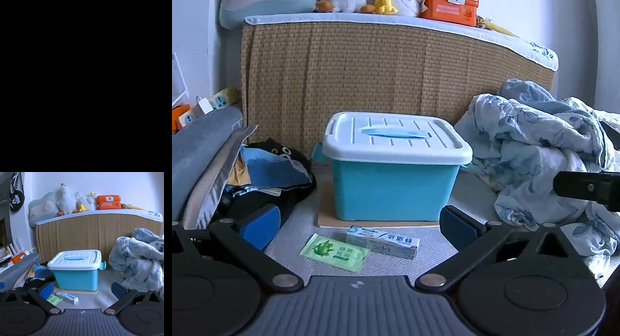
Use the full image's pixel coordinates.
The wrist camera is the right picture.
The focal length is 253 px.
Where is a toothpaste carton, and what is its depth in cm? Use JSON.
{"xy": [383, 242], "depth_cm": 37.9}
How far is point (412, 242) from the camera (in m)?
0.38
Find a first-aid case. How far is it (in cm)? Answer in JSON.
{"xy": [449, 4], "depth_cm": 67.6}
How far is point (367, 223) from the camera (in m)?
0.46
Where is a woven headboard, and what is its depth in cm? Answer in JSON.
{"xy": [380, 71], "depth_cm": 68.2}
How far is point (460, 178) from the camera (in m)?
0.61
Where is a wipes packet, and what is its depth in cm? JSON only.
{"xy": [334, 253], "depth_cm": 37.8}
